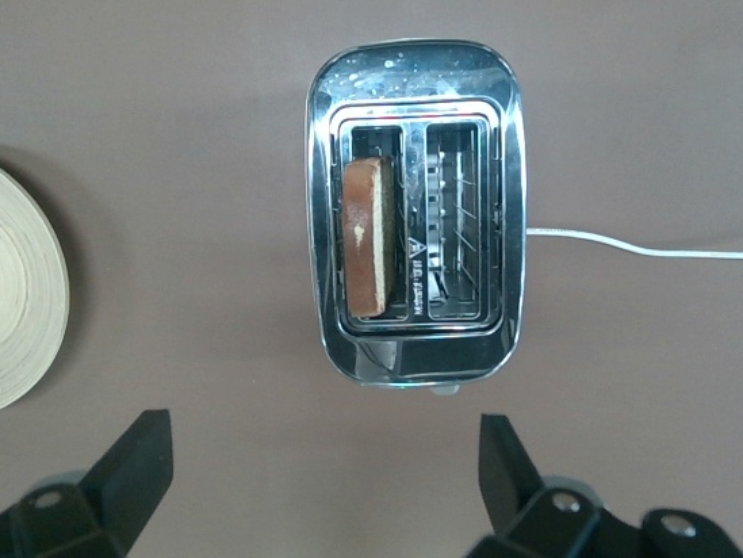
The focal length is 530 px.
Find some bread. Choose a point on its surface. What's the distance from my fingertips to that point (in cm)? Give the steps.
Where the fingertips would meet: at (331, 425), depth ~ 16.4 cm
Bread: at (367, 184), depth ~ 32.0 cm
Ahead = object depth - fingertip depth = 32.0 - 16.4 = 15.6 cm
Right of the fingertips ~ 1.2 cm
Down from the fingertips ~ -9.0 cm
Distance = sqrt(ahead**2 + right**2 + down**2) = sqrt(15.6**2 + 1.2**2 + (-9.0)**2) = 18.0 cm
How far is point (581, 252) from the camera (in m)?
0.553
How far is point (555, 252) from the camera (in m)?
0.554
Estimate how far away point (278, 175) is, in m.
0.550
